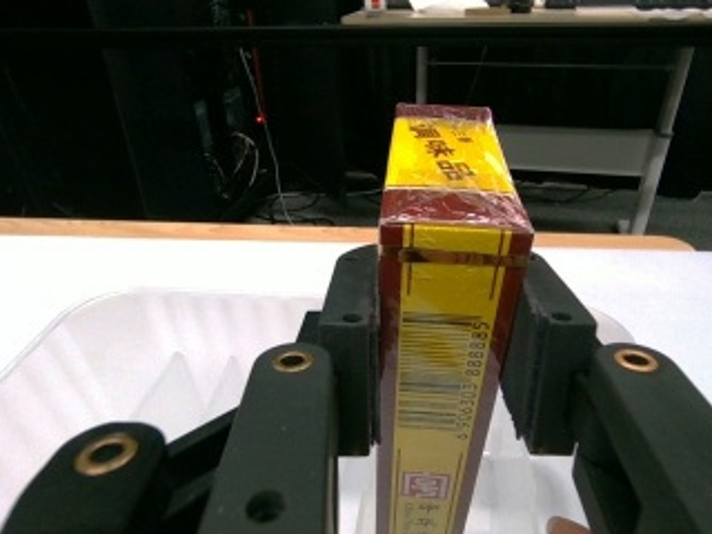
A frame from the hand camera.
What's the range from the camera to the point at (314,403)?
Around 6.4 cm
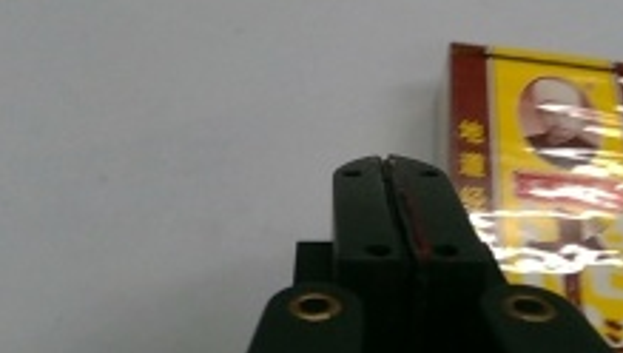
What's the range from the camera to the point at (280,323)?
Around 7.3 cm
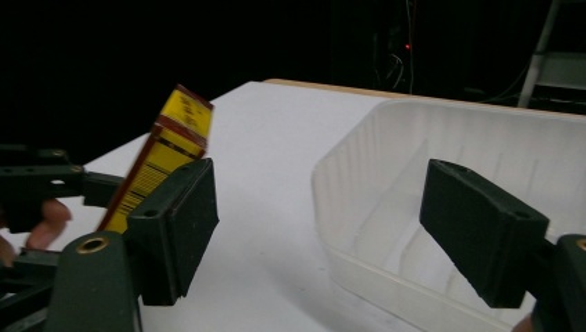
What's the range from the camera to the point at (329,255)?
Around 19.7 cm
